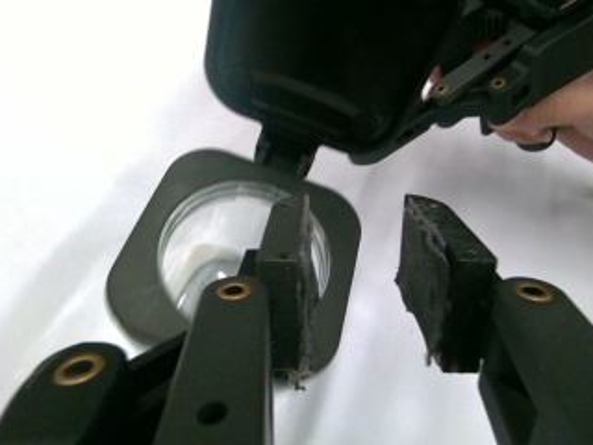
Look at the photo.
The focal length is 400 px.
Which of point (188,342) and point (252,165) is the camera farther from? Answer: point (252,165)
Point (388,97) or point (71,34): which one is nearer the camera? Answer: point (388,97)
Judging by depth only, is point (480,312) nearer to the viewer than point (86,164)? Answer: yep
Looking at this photo, what's the depth of point (25,186)? Answer: about 21.7 cm
Point (71,34) and point (388,97): distance? Answer: about 24.5 cm
Distance from point (480,312) to point (25,186)? Answer: about 23.0 cm
What is the true 3D distance from point (188,342) to point (86,164)? Answer: about 20.3 cm
